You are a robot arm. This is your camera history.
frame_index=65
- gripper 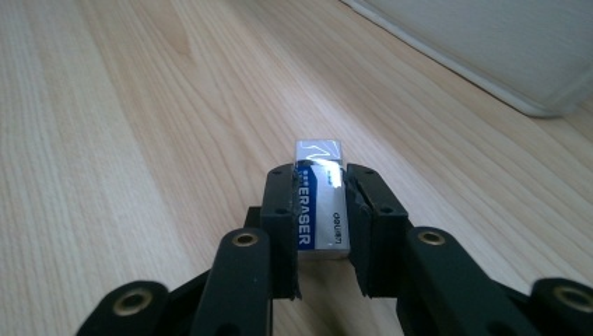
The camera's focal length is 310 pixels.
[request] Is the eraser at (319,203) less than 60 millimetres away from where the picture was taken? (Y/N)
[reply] N.
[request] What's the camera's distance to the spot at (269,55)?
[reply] 157 millimetres.
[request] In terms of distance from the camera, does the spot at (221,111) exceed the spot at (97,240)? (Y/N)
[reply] Y.
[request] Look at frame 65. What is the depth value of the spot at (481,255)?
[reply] 107 millimetres.
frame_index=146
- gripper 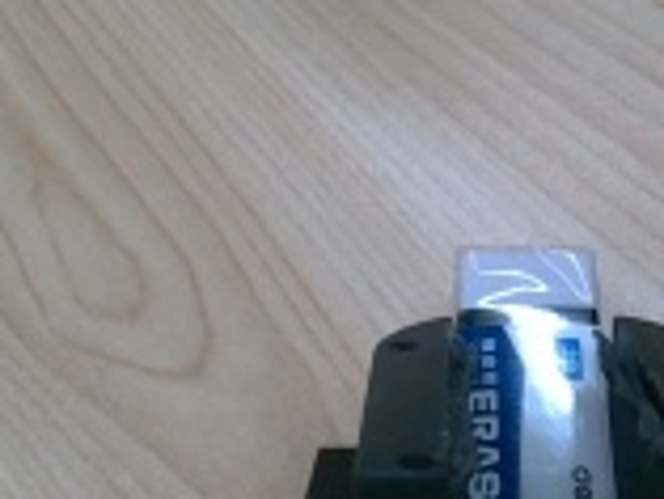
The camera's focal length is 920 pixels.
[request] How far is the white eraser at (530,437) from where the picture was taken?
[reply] 83 millimetres.
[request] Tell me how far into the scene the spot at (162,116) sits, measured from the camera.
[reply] 155 millimetres.
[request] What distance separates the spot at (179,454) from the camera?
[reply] 120 millimetres.
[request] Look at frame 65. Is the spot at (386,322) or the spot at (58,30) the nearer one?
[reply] The spot at (386,322).
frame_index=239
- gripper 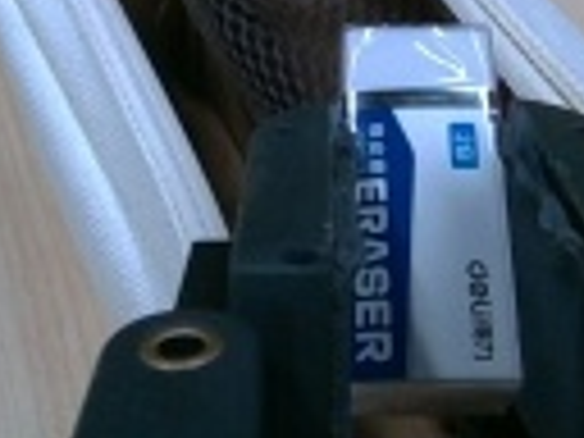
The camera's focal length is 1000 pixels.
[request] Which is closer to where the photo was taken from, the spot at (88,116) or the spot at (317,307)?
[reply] The spot at (317,307).
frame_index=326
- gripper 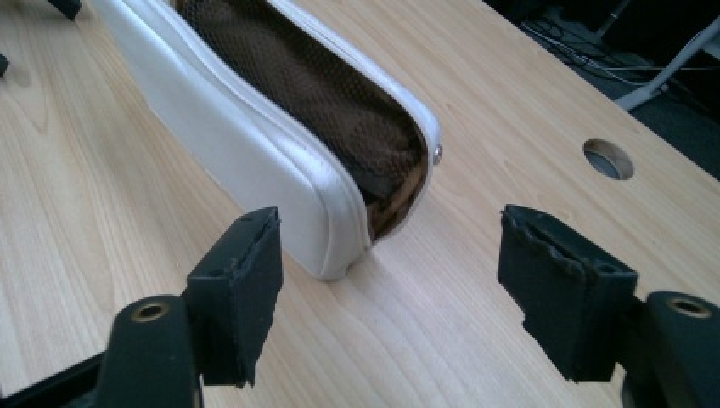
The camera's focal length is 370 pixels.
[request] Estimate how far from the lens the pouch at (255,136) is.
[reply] 152 millimetres.
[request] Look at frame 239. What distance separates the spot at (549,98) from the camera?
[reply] 141 millimetres.
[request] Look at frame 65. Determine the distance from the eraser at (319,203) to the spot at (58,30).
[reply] 182 millimetres.
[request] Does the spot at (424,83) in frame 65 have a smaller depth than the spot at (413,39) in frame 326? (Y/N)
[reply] Y.
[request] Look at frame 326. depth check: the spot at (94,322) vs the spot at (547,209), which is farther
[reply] The spot at (547,209).
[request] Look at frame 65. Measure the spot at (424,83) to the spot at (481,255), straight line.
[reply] 83 millimetres.
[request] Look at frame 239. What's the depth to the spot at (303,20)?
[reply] 192 millimetres.
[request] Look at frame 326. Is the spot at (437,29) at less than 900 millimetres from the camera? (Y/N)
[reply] Y.
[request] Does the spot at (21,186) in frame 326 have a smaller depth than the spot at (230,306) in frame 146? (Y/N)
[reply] N.
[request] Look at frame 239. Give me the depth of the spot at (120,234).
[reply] 133 millimetres.
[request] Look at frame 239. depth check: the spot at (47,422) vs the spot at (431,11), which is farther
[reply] The spot at (47,422).
